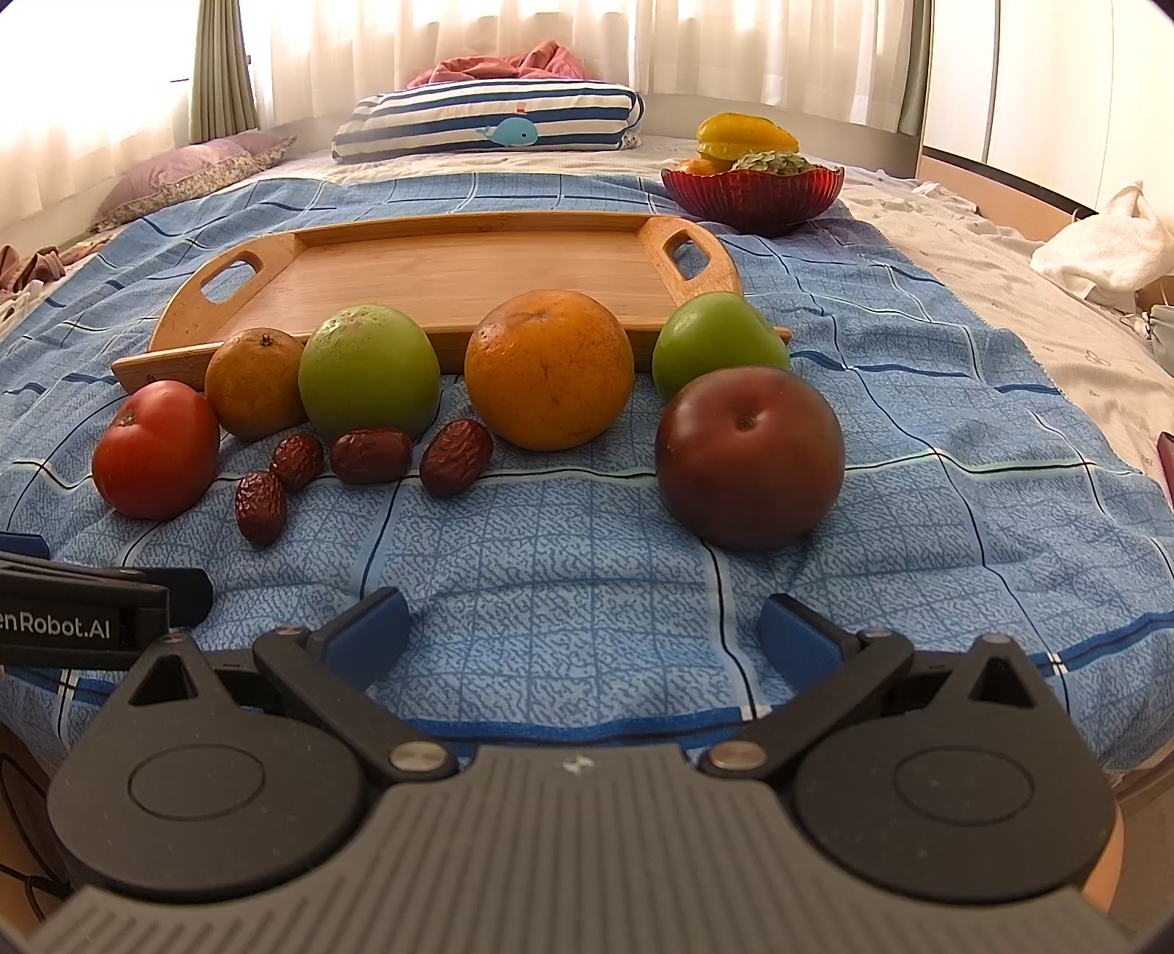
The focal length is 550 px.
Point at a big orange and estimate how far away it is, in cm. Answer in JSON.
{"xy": [548, 359], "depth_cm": 18.9}
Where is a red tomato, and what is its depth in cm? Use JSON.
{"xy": [156, 452], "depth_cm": 16.2}
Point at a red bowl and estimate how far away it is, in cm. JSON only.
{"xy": [760, 203], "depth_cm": 50.4}
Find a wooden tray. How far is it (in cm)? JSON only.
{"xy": [442, 269], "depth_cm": 36.5}
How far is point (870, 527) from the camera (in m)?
0.167
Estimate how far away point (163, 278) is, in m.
0.421
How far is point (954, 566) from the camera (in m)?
0.155
